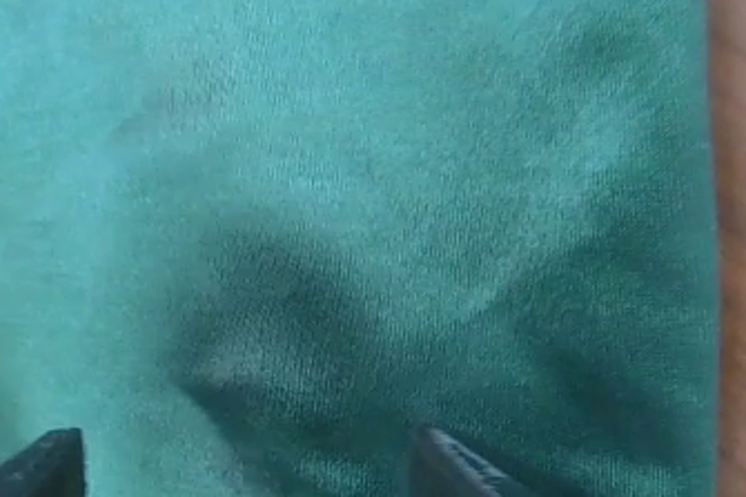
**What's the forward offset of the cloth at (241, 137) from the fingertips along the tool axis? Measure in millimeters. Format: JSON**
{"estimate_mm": 49}

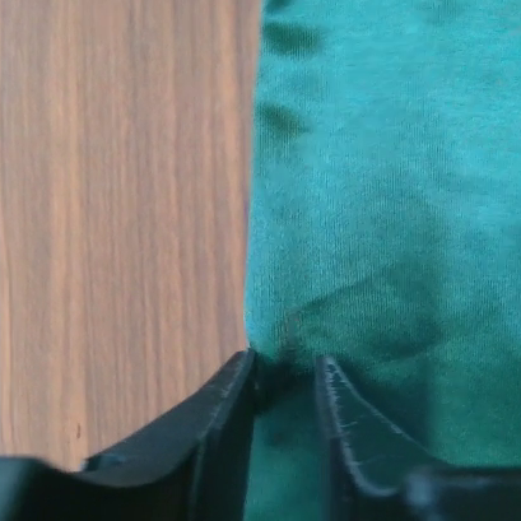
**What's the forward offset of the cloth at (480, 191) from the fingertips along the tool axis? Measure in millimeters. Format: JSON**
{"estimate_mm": 27}

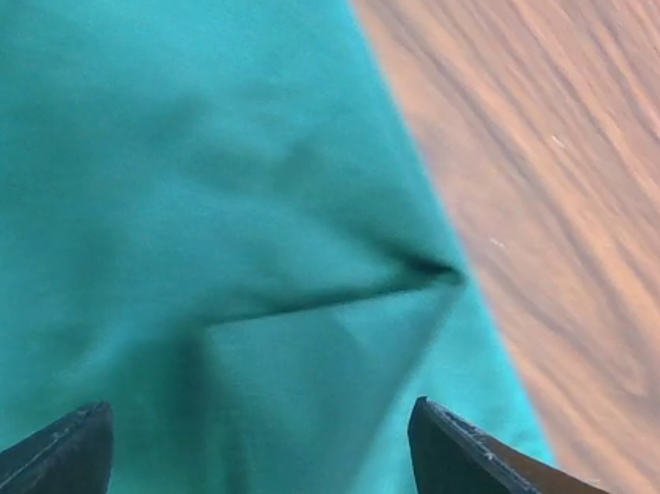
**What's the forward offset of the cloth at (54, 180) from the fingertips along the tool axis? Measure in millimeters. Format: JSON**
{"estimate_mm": 56}

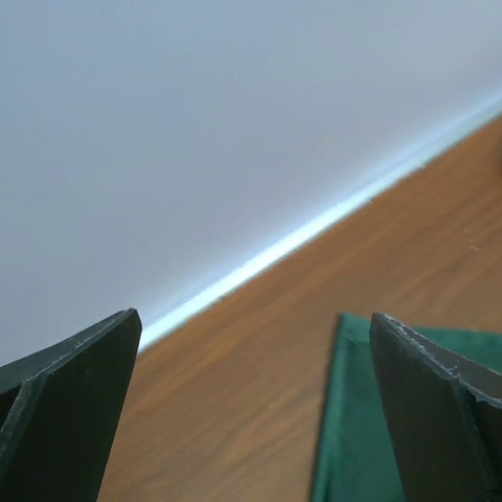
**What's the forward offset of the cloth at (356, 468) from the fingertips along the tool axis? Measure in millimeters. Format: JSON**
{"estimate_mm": 25}

